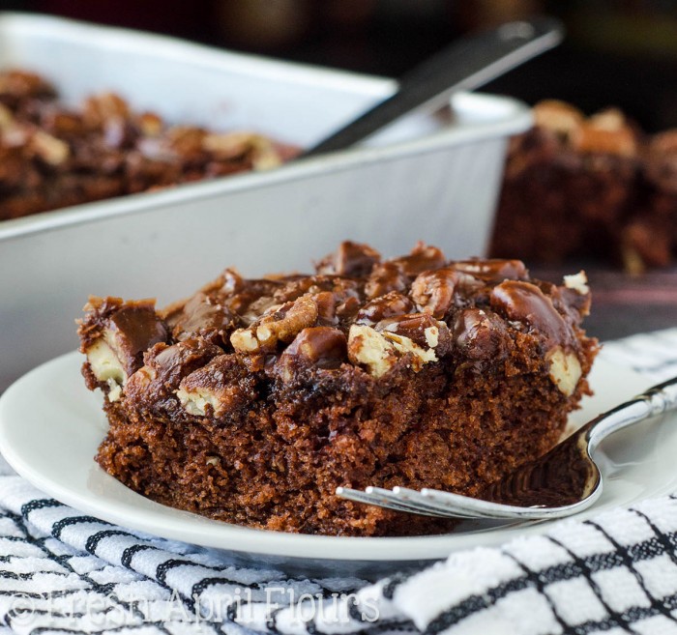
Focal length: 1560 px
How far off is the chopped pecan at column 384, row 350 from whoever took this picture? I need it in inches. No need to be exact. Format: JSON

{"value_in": 11}

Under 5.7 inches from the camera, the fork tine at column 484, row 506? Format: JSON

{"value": false}

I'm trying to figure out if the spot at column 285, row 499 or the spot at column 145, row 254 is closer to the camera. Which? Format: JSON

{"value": "spot at column 285, row 499"}

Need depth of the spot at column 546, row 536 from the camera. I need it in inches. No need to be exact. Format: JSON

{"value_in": 10}

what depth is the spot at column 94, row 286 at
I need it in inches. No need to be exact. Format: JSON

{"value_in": 14}

